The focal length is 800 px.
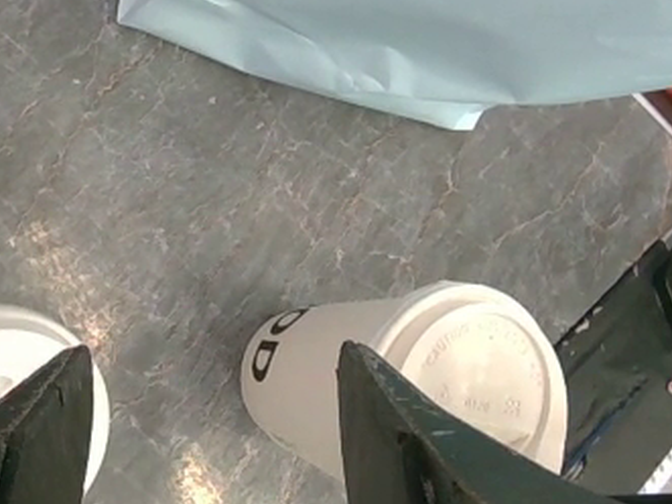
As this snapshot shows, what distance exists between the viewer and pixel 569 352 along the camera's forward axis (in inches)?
19.25

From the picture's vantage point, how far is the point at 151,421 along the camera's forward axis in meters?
0.327

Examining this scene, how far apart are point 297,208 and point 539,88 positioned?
0.402 ft

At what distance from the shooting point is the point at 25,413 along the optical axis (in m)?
0.101

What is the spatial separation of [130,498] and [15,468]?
250 millimetres

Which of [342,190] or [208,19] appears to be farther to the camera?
[342,190]

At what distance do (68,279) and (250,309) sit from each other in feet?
0.284

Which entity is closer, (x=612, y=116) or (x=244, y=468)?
(x=244, y=468)

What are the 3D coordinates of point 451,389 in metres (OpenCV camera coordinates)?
(0.037, 0.045, 0.268)

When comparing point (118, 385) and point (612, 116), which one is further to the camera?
point (612, 116)

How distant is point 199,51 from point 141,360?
134 millimetres

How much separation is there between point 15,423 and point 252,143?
0.904 feet

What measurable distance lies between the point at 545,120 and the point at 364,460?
400mm

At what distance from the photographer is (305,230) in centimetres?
37.9

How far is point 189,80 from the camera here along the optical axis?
13.61 inches

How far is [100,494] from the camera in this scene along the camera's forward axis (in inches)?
12.25

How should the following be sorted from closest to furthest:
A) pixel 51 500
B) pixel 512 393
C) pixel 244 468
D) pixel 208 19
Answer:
pixel 51 500
pixel 512 393
pixel 208 19
pixel 244 468

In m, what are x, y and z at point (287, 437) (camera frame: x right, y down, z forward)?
(-0.020, 0.075, 0.321)

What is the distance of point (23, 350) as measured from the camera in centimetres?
27.1

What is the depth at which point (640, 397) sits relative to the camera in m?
0.524

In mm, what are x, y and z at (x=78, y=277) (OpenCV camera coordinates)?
(-104, 10, 310)

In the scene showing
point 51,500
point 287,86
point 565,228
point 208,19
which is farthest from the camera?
point 565,228

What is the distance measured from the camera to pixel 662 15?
0.235 metres
